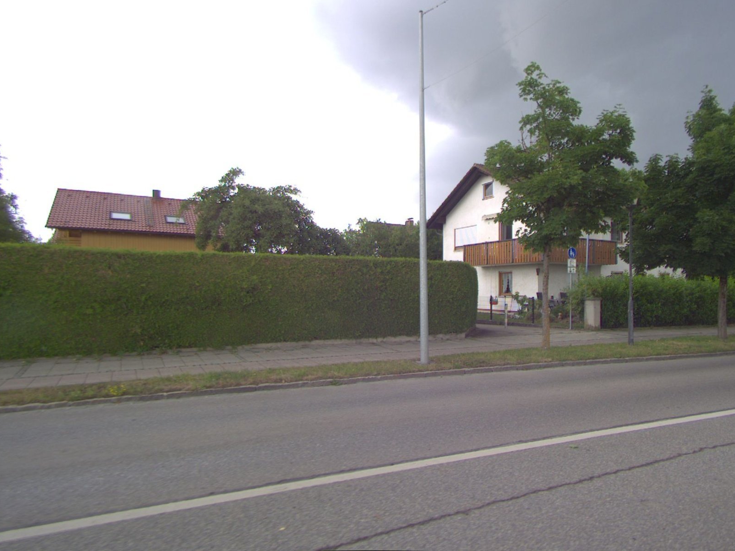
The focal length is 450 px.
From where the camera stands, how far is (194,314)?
9629 mm

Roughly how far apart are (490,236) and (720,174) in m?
14.5

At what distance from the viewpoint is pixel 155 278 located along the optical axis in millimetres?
9150

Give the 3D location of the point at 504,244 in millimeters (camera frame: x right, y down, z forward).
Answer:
(7085, -1504, 23277)

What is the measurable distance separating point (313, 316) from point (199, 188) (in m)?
8.30

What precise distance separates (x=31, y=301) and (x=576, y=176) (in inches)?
435

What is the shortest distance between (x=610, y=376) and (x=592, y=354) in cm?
221

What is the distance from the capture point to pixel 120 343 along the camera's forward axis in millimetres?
9262

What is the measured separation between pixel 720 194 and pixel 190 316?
1353 cm

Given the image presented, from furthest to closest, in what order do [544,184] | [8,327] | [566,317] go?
1. [566,317]
2. [544,184]
3. [8,327]

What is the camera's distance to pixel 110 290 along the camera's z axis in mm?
8803

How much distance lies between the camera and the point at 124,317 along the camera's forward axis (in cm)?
904

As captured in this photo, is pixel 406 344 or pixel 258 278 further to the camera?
pixel 406 344

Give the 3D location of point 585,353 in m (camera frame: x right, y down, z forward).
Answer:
(4.98, 1.72, 10.26)

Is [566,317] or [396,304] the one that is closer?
[396,304]

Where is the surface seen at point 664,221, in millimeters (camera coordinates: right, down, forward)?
(8486, -1487, 12848)

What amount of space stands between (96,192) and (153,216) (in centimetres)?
488

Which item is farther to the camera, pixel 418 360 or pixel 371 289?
pixel 371 289

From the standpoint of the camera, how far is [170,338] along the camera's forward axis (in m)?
9.67

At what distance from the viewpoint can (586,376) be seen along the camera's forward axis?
26.7 ft

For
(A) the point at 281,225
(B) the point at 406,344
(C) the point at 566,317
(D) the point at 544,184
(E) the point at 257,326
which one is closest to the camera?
(D) the point at 544,184

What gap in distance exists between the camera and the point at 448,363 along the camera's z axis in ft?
28.9

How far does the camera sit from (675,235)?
43.7 ft
